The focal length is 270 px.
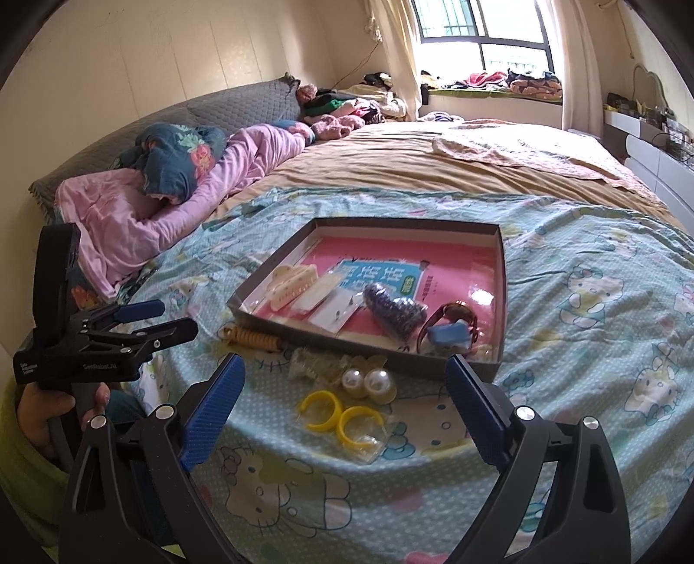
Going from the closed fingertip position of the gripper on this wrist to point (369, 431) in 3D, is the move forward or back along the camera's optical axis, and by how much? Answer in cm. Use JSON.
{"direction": "forward", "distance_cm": 5.3}

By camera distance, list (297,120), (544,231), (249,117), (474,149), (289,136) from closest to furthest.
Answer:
(544,231) < (474,149) < (289,136) < (249,117) < (297,120)

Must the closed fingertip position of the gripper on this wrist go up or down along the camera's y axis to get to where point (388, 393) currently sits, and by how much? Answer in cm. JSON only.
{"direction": "down", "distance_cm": 4.8}

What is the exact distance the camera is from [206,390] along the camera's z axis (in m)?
0.084

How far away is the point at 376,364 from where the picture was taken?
0.695 feet

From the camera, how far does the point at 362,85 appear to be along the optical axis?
2063 millimetres

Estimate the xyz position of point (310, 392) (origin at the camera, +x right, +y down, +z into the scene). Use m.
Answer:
(-0.031, 0.098, 0.228)

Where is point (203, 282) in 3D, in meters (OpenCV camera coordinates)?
(-0.253, -0.006, 0.432)

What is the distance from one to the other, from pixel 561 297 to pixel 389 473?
25.9cm

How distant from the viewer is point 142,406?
9.45 inches

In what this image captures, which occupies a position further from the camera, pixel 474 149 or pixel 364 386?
pixel 474 149

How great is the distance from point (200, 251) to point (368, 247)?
40.4cm

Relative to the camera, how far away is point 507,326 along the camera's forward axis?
23.6 centimetres

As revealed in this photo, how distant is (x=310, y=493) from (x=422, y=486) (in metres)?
0.082

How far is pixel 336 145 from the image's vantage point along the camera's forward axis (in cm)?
126.5

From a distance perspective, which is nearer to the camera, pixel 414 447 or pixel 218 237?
pixel 414 447

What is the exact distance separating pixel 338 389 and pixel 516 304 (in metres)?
0.209

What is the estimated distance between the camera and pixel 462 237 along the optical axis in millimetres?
348

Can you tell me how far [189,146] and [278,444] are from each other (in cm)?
82.1

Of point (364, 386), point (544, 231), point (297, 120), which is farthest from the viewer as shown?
point (297, 120)

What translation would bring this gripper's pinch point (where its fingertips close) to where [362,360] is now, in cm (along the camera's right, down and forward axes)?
(1.4, 2.7, 9.2)

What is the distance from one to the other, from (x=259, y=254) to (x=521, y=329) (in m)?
0.418

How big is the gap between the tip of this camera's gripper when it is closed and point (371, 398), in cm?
9.4

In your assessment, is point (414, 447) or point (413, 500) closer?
point (413, 500)

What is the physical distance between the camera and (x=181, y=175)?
59.1cm

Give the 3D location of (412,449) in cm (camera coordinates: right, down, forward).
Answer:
(5.2, 12.5, 17.0)

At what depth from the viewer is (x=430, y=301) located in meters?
0.286
